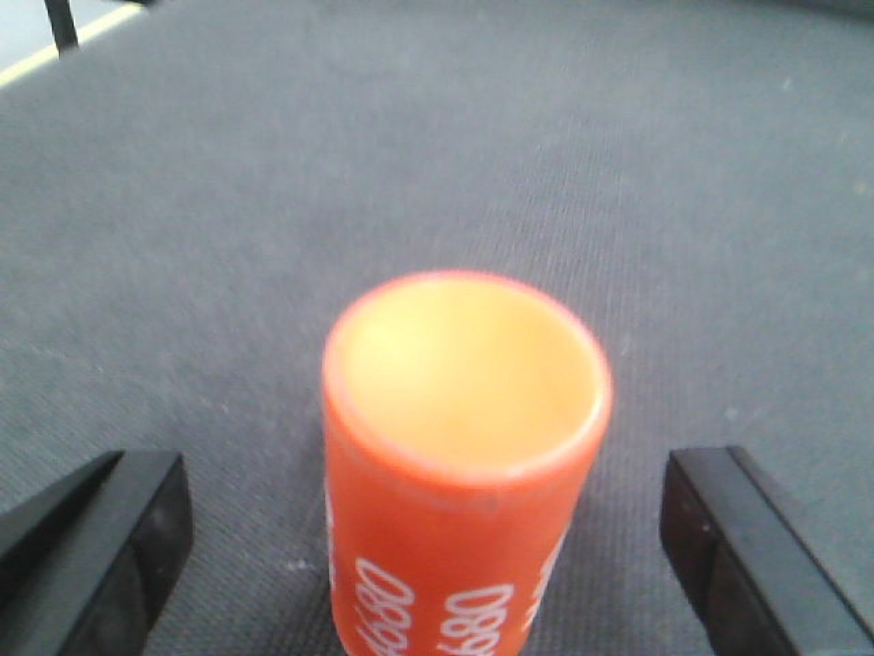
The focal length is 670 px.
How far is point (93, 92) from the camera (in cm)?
28.1
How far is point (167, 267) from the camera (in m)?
0.209
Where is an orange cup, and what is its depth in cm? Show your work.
Position in the image: (469, 390)
Edges: (327, 463), (591, 463)
Size in the image = 591 - 327 = 264 px
Actual size: about 3.6 cm
Depth = focal length * actual size / size in the image = 670 * 3.6 / 264 = 9.1 cm
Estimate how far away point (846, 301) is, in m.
0.231
